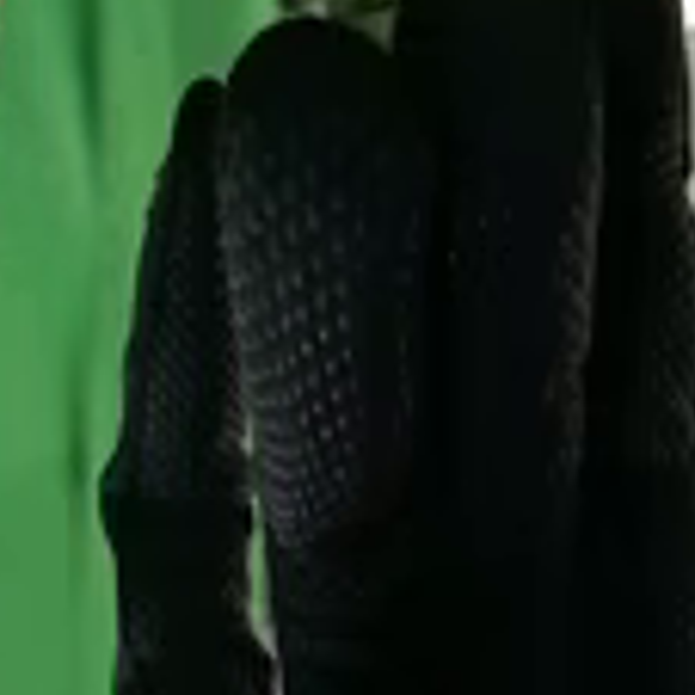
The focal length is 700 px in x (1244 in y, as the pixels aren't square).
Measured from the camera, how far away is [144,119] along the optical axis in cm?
121.0

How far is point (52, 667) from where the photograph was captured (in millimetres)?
1416

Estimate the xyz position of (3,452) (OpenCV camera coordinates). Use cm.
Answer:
(-60.2, 10.5, 128.4)

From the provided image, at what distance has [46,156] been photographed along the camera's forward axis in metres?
1.161

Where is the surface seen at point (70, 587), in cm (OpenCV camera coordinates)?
(-52.4, 26.0, 137.6)

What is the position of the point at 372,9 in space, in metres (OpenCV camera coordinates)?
(0.089, -0.641, 2.377)

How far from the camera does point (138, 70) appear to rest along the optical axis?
46.90 inches

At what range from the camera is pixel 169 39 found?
3.990 feet

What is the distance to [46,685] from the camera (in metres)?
1.428

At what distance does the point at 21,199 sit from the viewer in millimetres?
1171

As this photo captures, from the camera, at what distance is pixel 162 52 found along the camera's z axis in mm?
1211

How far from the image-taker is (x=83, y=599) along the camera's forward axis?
4.549ft
